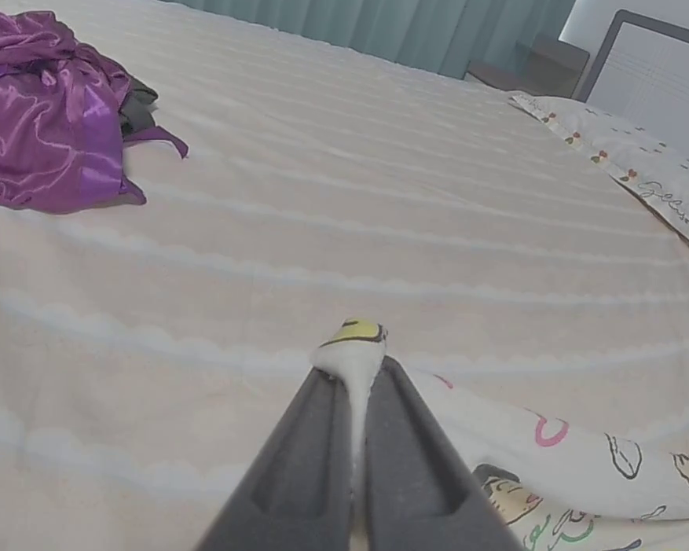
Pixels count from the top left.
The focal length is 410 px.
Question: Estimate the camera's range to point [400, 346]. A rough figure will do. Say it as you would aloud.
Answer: eleven inches

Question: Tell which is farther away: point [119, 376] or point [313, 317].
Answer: point [313, 317]

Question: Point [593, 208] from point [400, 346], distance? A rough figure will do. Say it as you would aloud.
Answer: twenty inches

